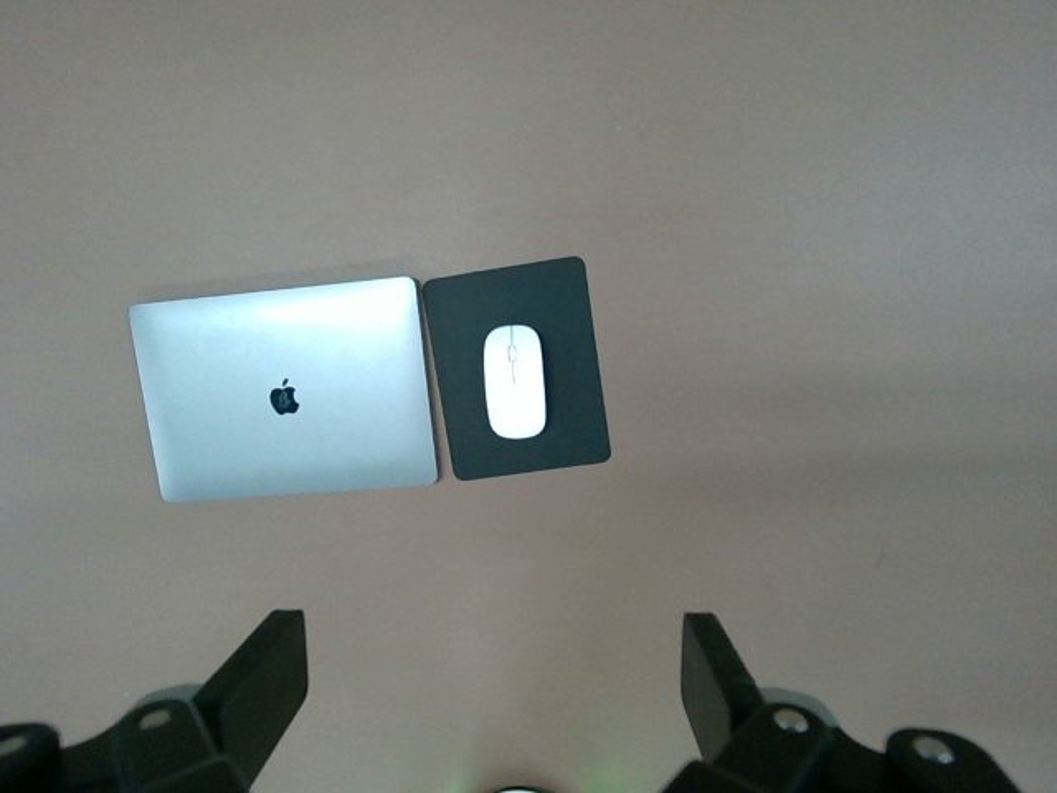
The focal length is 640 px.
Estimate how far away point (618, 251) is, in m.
0.625
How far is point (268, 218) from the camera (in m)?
0.639
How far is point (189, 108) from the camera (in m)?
0.628
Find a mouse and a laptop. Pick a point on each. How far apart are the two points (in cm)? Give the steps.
Mouse: at (516, 392), depth ~ 62.6 cm
Laptop: at (281, 392), depth ~ 65.6 cm
Gap in the image plane ~ 24.2 cm
Depth gap = 65.6 - 62.6 = 3.0 cm
Distance = sqrt(gap in the image plane**2 + depth gap**2) = sqrt(24.2**2 + 3.0**2) = 24.4 cm
